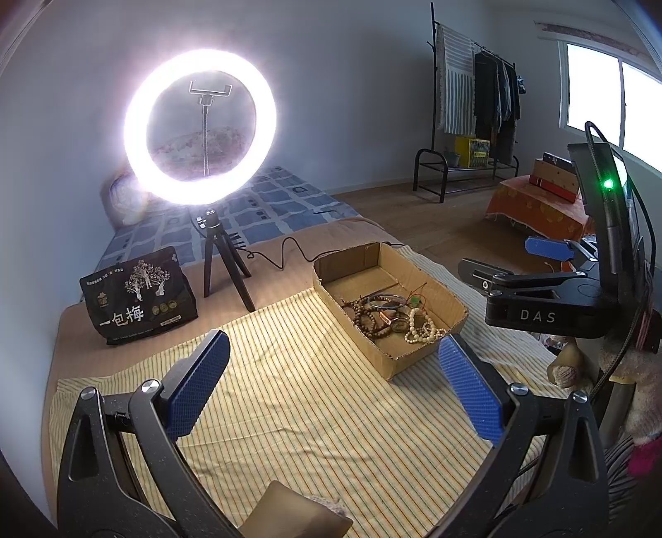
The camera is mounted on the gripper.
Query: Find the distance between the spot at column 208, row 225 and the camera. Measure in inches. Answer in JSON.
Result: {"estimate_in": 16}
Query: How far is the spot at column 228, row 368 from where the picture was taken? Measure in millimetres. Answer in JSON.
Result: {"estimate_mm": 357}
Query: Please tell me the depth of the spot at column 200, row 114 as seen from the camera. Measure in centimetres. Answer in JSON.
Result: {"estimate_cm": 31}
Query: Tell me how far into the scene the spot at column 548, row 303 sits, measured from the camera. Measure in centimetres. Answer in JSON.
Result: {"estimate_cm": 10}
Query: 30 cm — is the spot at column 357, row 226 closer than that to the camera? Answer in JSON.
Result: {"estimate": false}
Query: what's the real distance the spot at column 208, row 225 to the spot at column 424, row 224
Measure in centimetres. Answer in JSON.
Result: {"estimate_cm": 137}
